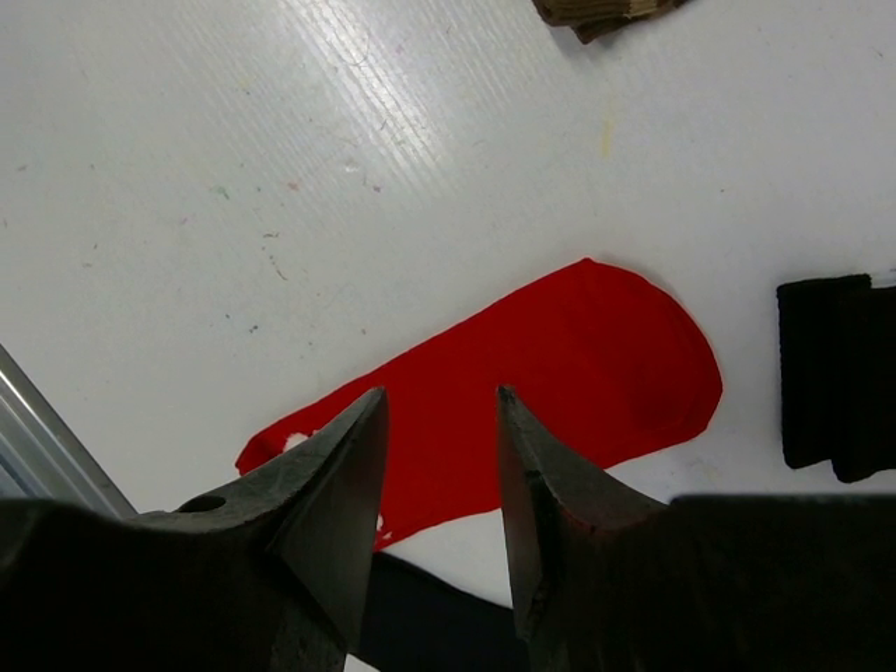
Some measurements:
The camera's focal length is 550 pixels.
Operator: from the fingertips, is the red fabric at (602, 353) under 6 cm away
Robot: No
